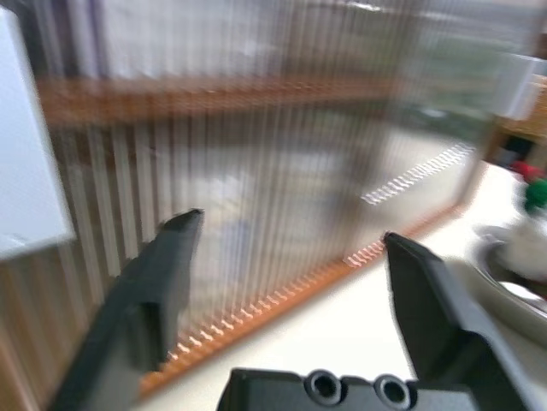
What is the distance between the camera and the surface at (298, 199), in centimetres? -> 18.8 centimeters
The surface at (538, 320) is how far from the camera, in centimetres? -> 24.3 centimeters
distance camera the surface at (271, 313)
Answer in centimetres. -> 21.8 centimeters
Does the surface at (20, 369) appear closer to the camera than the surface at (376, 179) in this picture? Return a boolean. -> true
